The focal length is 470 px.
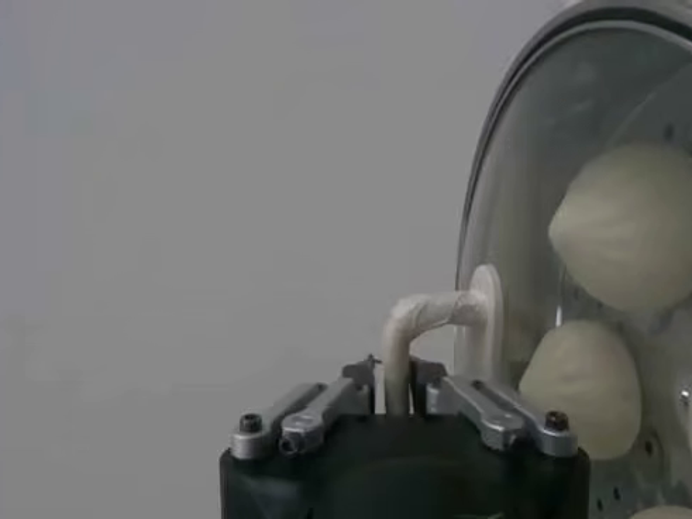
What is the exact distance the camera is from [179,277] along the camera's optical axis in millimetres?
498

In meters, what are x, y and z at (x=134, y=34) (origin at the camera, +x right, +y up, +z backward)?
(-0.229, 0.244, -0.510)

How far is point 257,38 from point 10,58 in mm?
266

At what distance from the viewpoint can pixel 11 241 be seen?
506 millimetres

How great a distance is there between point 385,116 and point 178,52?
235mm

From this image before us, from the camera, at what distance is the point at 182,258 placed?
0.50 metres

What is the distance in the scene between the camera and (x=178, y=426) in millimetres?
496

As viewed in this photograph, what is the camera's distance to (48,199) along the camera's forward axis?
50.6 cm

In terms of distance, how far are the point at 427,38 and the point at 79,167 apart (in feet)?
1.32

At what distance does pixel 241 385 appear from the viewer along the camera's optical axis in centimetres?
49.5

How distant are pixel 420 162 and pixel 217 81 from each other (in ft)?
0.78

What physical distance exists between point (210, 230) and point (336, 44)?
0.24 meters

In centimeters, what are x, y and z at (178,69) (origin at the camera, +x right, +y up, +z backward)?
(-18.1, 20.5, -50.8)

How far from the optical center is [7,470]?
1.638 ft

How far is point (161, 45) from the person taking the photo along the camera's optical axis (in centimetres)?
50.9

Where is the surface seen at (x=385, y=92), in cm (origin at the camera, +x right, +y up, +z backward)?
(4.4, 18.4, -50.9)

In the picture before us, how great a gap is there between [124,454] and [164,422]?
5.5 centimetres

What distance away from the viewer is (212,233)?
500 mm
